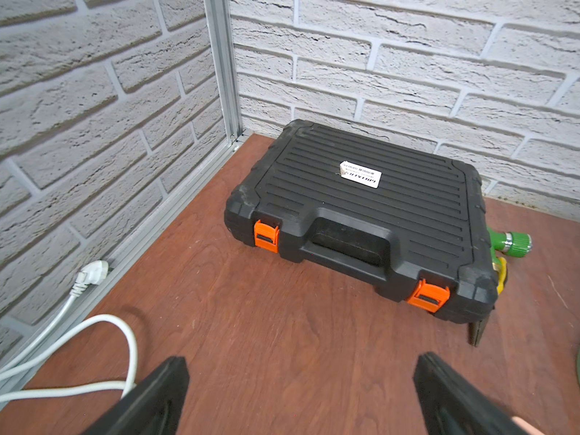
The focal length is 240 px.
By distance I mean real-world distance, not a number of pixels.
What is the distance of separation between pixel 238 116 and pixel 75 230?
395 millimetres

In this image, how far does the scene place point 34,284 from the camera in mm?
325

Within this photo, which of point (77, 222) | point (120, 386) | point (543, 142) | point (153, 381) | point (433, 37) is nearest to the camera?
point (153, 381)

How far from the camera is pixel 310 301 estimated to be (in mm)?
334

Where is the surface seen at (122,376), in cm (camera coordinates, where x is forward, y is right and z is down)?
(27.9, -18.5, 16.6)

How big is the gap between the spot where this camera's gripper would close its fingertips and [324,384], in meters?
0.22

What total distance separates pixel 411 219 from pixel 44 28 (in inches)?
18.29

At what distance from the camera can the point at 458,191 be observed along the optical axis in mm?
368

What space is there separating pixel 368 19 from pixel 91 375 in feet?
2.00

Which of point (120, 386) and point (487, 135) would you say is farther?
point (487, 135)

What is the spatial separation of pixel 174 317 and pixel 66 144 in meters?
0.24

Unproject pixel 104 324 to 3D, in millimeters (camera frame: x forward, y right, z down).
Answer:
(314, -228, 124)

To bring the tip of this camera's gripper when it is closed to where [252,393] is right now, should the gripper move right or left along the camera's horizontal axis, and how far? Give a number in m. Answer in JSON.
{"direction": "left", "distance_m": 0.046}

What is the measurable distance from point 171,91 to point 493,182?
0.66 m

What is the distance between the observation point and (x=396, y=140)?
518 mm

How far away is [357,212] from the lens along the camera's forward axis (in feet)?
1.10

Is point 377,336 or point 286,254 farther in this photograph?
point 286,254

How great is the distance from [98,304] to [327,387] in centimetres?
30.7

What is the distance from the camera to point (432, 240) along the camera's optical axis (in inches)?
12.15

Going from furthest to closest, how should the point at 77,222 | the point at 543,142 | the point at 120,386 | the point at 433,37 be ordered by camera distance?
the point at 543,142 > the point at 433,37 > the point at 77,222 > the point at 120,386

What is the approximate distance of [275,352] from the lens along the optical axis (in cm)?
29.4

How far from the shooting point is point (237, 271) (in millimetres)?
361

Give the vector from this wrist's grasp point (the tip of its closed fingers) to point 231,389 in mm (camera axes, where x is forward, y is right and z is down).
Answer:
(177, -70, 127)

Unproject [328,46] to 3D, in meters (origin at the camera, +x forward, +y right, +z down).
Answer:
(0.456, 0.073, -0.299)

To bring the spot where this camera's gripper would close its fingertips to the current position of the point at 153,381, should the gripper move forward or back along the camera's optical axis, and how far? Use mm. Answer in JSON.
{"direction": "back", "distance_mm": 17}

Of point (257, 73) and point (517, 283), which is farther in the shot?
point (257, 73)

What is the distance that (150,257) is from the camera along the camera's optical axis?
14.74 inches
